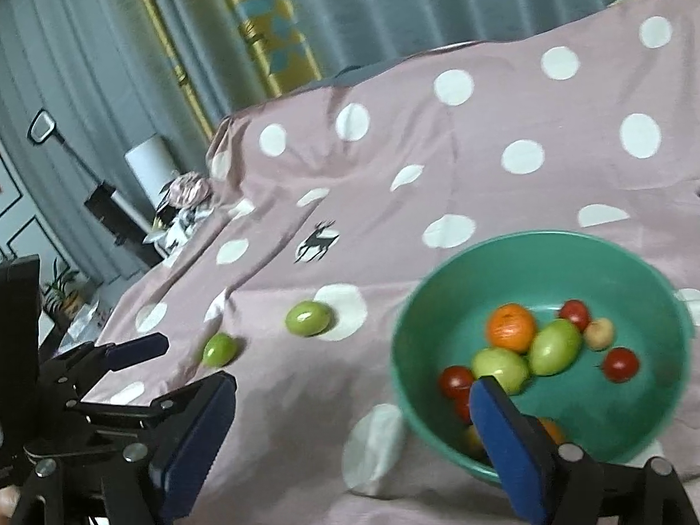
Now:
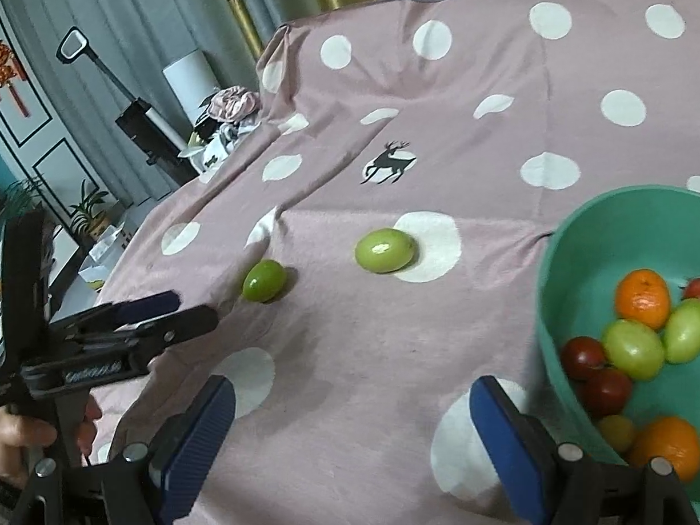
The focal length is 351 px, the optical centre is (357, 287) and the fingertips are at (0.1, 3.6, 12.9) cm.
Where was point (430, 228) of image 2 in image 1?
[340, 296]
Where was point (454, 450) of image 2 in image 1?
[356, 457]
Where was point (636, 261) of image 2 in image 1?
[506, 298]
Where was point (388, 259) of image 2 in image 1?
[310, 325]
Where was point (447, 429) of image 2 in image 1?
[352, 443]
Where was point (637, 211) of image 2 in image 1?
[497, 258]
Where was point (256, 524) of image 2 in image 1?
[217, 522]
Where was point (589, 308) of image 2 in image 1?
[466, 341]
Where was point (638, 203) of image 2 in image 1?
[497, 252]
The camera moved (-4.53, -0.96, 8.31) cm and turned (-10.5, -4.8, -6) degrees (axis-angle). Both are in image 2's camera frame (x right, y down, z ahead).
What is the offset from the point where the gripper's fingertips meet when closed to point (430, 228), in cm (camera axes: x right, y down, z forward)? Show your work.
In image 1: (340, 296)
Lens distortion: small
With the camera's turn undone = (340, 296) rotated by (10.5, 4.8, 6) degrees = (372, 231)
Disparity in x = 372 - 430 = -58 px
Pixels from centre = 372 - 357 = 15 px
Depth = (focal length · move right - pixels from centre · move ahead) / disparity = (351 · (-4.53) - 15 · 8.31) / (-58) = (-1590.03 - 124.65) / (-58) = -1714.68 / (-58) = 29.6 cm
Right of the camera ≈ 6.4 cm
Down from the camera ≈ -5.2 cm
Offset = (right, down, depth) - fingertips = (6.4, -5.2, 29.6) - (0.1, 3.6, 12.9) = (6.3, -8.8, 16.7) cm
Would closing now pinch that exact spot? no
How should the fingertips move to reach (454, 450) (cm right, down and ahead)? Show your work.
In image 1: (356, 457)
Lens distortion: too large to triangulate
Depth by eye ≈ 17.9 cm
Right of the camera ≈ 5.6 cm
Down from the camera ≈ 9.3 cm
Offset = (right, down, depth) - fingertips = (5.6, 9.3, 17.9) - (0.1, 3.6, 12.9) = (5.5, 5.7, 5.0) cm
Would closing now pinch that exact spot? no
